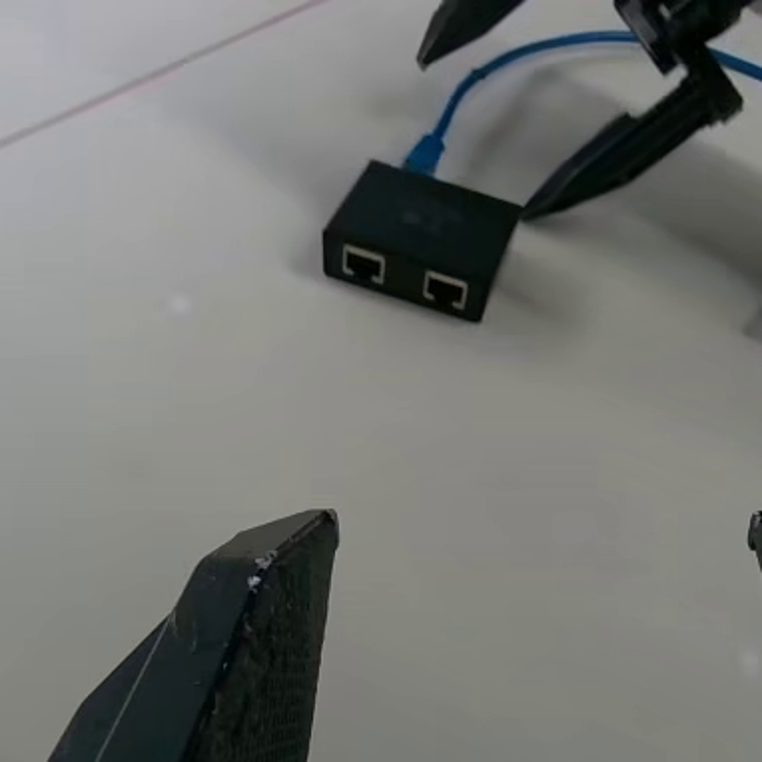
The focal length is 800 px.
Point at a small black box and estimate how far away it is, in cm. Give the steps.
Position in the image: (415, 238)
Opposite edges: (337, 212), (498, 265)
Size in pixels = √((498 − 337)² + (265 − 212)²) = 169 px
Actual size ≈ 5.2 cm
Distance = focal length × actual size / size in pixels = 800 × 5.2 / 169 = 24.6 cm
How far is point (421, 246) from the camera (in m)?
0.241
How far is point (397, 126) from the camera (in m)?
0.301
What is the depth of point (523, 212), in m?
0.279
